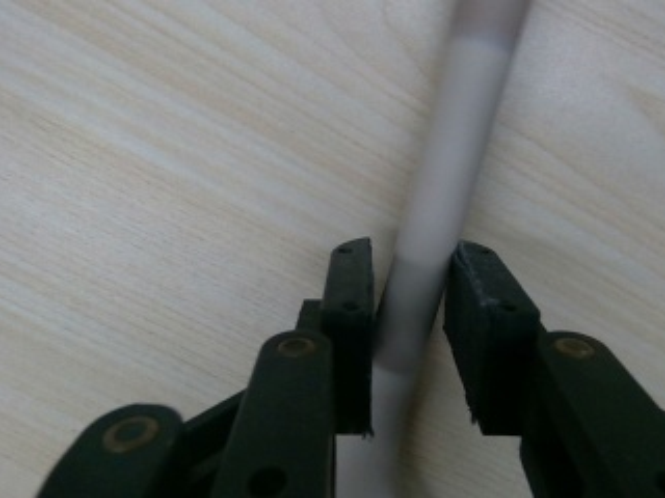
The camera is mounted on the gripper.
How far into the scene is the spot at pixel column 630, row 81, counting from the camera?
The distance from the camera to the spot at pixel column 630, row 81 is 4.0 in.
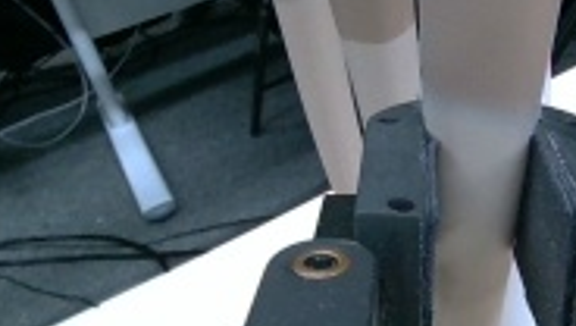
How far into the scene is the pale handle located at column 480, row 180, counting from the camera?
The distance from the camera to the pale handle located at column 480, row 180 is 3.8 in.
